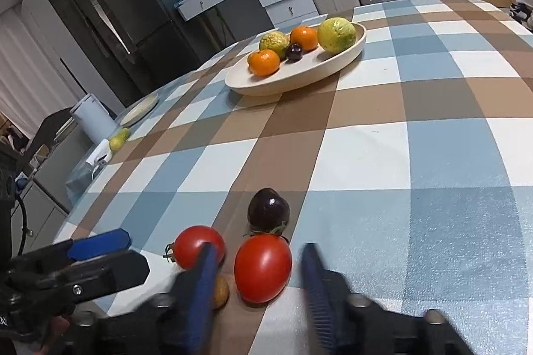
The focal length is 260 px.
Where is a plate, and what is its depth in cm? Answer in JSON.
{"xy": [149, 102], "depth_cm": 97.0}
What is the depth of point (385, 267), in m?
0.11
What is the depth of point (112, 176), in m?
0.38
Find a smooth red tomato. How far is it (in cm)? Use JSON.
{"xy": [263, 264], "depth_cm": 11.8}
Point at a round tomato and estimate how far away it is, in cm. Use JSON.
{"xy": [184, 249], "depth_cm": 14.5}
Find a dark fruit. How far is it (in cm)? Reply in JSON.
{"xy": [267, 210], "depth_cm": 14.8}
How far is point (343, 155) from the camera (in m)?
0.17
